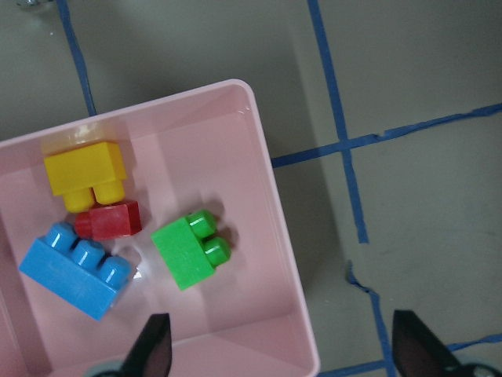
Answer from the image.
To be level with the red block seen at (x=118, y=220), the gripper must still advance 19cm.
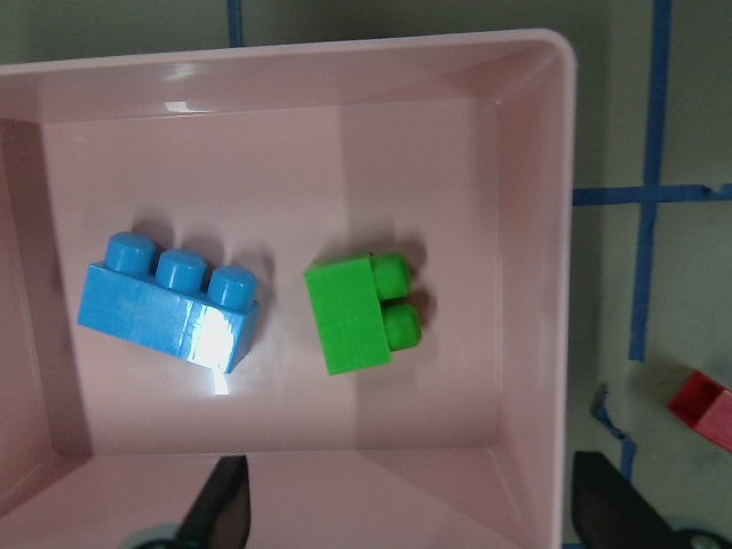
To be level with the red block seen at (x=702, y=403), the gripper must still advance 16cm.
